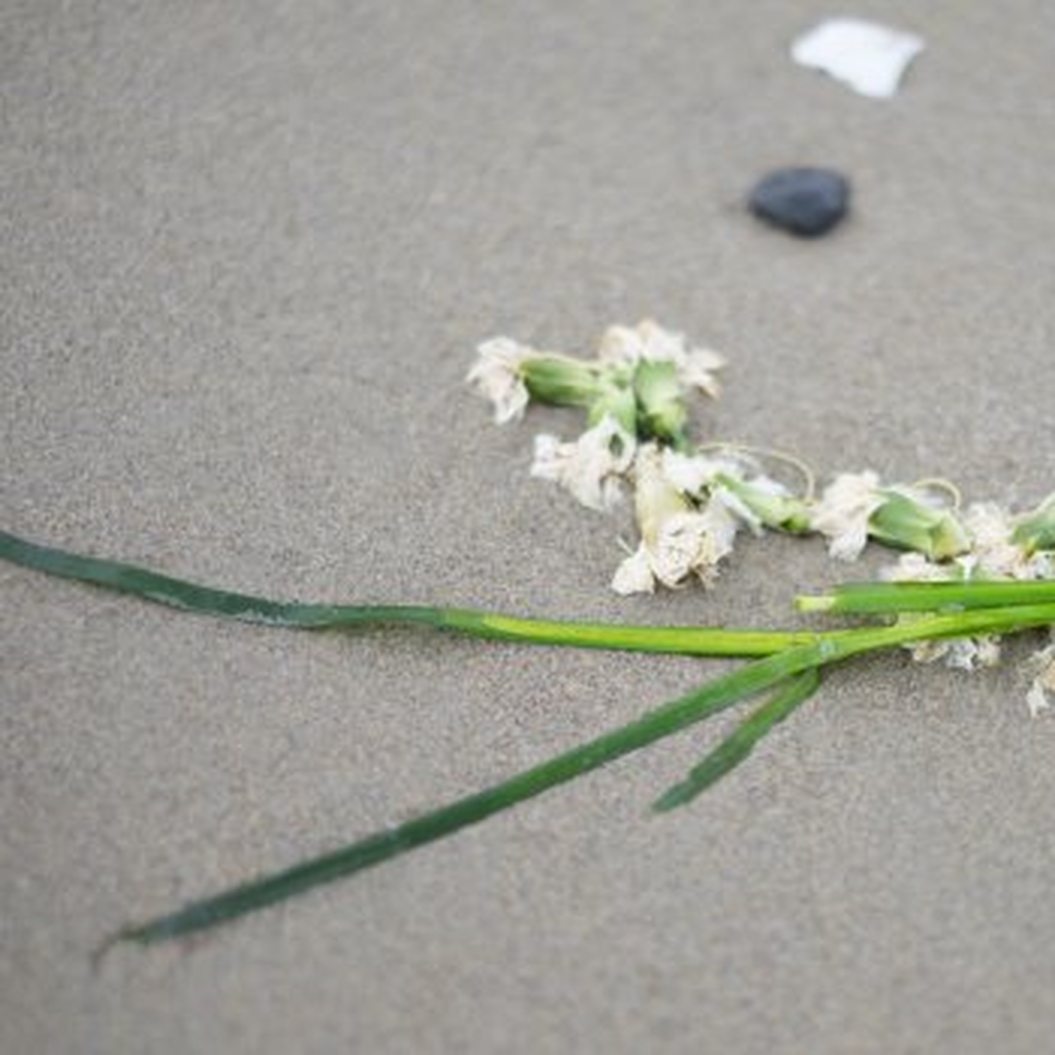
[INFO] far object the white flower cluster vs the black pebble at (803, 200): the black pebble
[INFO] depth at the long green leaf blade at (556, 770): 52.1 centimeters
[INFO] the surface at (583, 37) or the surface at (290, 577) farther away: the surface at (583, 37)
[INFO] d(the long green leaf blade at (556, 770), the black pebble at (803, 200)): 24.7 centimeters
[INFO] the white shell fragment at (857, 55) depth (from camera): 73.7 centimeters
[INFO] the surface at (396, 586) camera distance: 57.2 centimeters
[INFO] the surface at (1011, 785) distance to camera: 53.7 centimeters
